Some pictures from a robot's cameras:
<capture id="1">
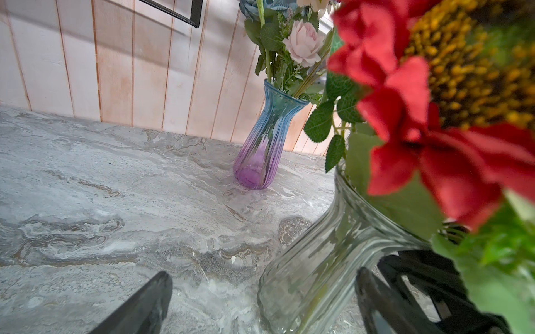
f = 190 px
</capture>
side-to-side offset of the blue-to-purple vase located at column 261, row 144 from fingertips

Close to 0.3 centimetres to the left.

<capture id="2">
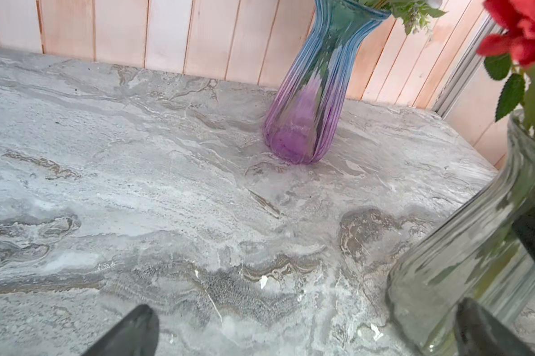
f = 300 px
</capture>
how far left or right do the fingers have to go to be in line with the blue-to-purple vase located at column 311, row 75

About 0.7 centimetres to the right.

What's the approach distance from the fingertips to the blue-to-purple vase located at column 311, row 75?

Looks like 31.5 centimetres.

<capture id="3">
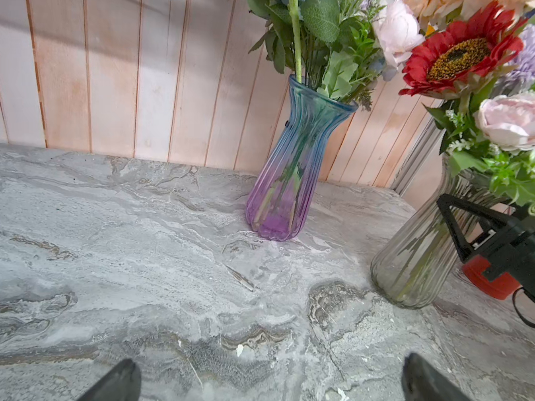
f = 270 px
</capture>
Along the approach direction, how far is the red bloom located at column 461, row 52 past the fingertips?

It's 20.9 centimetres.

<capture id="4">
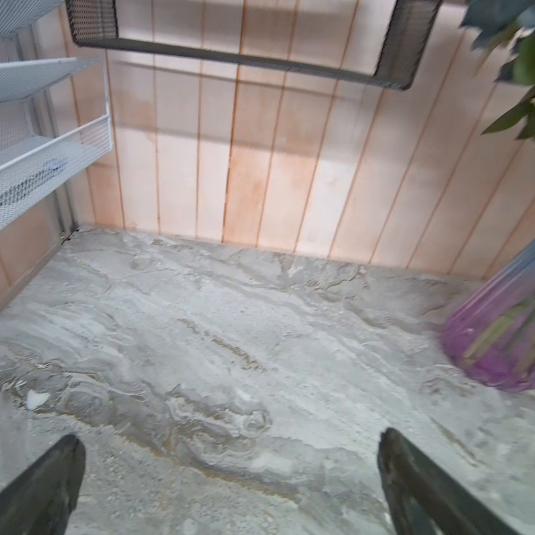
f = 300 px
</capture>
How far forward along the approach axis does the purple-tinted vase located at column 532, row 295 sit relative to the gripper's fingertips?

18.7 centimetres more.

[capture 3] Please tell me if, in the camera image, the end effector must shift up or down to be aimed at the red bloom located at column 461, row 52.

Camera frame says up.

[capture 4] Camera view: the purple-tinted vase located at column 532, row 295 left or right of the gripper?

Should be right.

